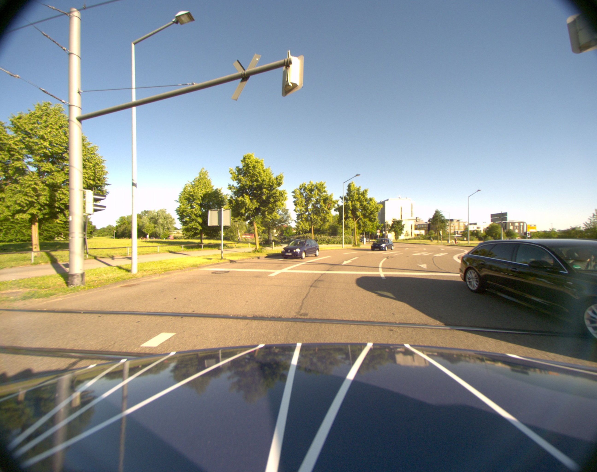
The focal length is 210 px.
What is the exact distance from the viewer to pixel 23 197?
11.8 m

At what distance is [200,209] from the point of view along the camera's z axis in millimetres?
21856

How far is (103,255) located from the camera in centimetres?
1604

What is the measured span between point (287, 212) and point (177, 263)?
21.4 meters

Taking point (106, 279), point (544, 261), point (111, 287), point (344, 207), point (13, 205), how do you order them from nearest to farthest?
point (544, 261), point (111, 287), point (106, 279), point (13, 205), point (344, 207)

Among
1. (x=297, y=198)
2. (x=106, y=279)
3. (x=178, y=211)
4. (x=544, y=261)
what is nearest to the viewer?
(x=544, y=261)

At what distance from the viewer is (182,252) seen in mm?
19758

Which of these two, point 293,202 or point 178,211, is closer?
point 178,211

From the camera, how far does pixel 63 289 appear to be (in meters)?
6.91

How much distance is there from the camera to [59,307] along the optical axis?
5294 millimetres

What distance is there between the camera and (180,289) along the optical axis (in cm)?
705

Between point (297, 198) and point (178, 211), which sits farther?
point (297, 198)

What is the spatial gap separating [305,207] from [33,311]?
23943 millimetres

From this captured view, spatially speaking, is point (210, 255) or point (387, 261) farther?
point (210, 255)

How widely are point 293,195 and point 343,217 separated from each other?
9354mm

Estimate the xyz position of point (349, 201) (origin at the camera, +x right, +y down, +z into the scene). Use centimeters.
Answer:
(817, -595, 3413)

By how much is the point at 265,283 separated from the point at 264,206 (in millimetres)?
14267

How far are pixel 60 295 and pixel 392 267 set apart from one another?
14157mm

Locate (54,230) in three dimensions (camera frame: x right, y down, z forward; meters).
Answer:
(-34.22, -1.08, 29.22)

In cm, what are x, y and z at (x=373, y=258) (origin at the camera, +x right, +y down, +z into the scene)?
(671, 177, 1904)

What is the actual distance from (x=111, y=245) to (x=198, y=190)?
1041 centimetres

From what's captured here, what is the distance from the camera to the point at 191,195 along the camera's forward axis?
22.2m

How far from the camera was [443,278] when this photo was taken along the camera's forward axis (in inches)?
358
